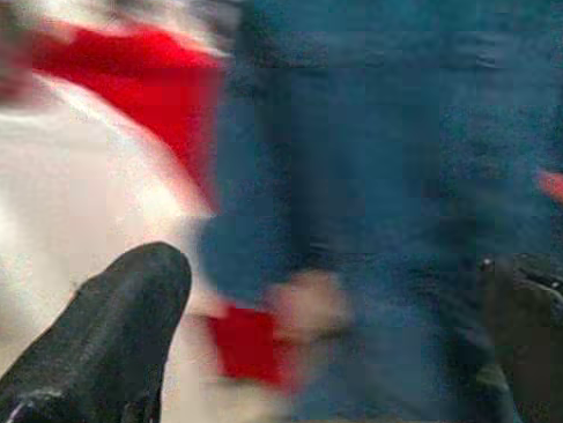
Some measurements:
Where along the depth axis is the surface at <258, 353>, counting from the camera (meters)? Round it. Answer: Its depth is about 0.79 m.
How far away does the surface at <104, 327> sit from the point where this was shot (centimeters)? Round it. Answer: I'd say 7 cm.
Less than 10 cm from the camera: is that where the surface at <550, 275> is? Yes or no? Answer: yes
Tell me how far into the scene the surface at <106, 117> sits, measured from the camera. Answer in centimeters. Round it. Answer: Looks like 47 cm.
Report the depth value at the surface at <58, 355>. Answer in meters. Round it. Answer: It's roughly 0.06 m from the lens.
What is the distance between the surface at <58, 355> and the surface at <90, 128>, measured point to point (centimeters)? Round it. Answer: Just about 45 cm.
